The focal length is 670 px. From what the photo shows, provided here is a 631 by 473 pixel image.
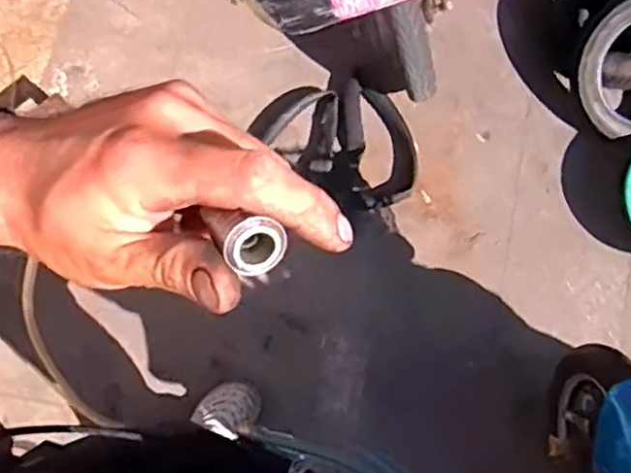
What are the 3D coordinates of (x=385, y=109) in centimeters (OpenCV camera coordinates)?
(17.5, -31.6, 164.6)

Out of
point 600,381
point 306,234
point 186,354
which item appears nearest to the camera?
point 306,234

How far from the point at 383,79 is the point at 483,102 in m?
0.26

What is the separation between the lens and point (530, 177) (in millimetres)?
1600

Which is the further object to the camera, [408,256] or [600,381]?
[408,256]

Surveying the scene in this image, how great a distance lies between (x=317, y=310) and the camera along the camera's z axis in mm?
1564

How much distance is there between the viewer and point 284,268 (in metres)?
1.56

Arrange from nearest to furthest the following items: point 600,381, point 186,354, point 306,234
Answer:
point 306,234 < point 600,381 < point 186,354

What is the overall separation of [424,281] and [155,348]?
2.120 ft

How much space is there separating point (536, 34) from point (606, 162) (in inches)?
16.37

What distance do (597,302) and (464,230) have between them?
348 mm

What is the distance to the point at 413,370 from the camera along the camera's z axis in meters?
1.51

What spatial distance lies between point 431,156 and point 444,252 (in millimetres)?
236

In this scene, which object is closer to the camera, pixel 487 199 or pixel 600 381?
pixel 600 381

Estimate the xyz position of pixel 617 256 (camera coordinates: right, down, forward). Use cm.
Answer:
(71.9, 4.9, 155.2)

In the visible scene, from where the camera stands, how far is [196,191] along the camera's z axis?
239mm

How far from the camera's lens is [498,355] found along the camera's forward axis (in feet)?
4.85

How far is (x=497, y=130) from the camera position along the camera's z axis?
5.360ft

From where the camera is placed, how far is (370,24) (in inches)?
60.04

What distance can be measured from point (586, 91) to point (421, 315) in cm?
66.5

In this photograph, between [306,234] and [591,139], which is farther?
[591,139]

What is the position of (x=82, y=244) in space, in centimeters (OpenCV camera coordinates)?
(-9.0, 0.3, 26.1)

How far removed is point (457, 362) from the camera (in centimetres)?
149.4
